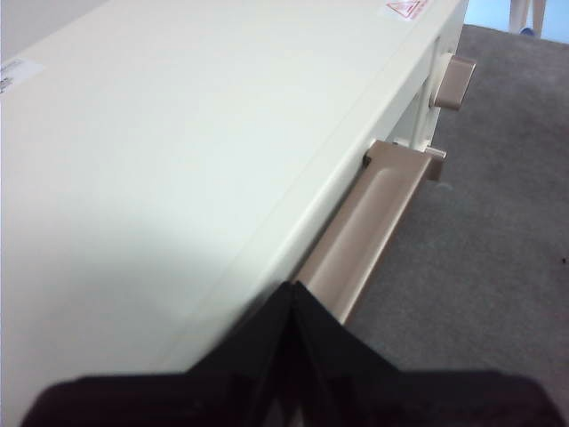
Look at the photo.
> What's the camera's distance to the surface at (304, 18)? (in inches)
9.1
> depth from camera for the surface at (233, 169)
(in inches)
6.4
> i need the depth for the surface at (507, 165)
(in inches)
16.8
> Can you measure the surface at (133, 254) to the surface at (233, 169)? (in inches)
2.0
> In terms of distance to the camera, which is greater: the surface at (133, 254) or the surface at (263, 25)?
surface at (263, 25)
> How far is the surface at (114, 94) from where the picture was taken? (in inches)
7.8
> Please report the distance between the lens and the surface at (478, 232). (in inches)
14.9
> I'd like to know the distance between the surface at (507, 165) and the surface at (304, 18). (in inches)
11.8
